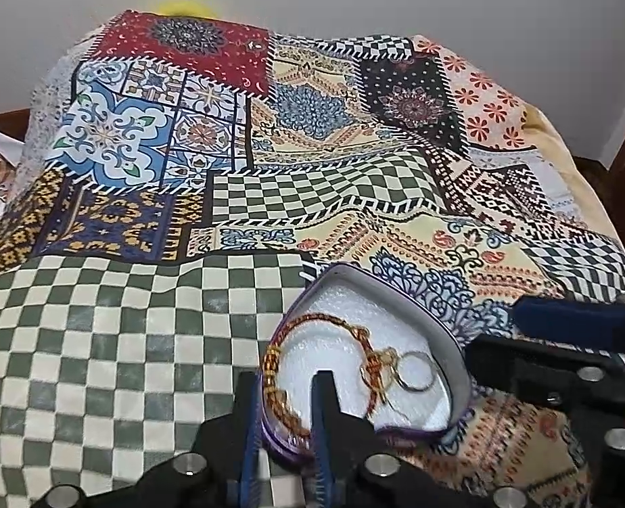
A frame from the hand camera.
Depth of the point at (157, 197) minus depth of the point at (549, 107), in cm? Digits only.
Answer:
-125.6
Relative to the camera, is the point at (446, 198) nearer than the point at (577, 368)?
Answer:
No.
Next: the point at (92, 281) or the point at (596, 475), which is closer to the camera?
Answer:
point at (596, 475)
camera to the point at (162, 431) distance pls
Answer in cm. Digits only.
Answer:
17.4
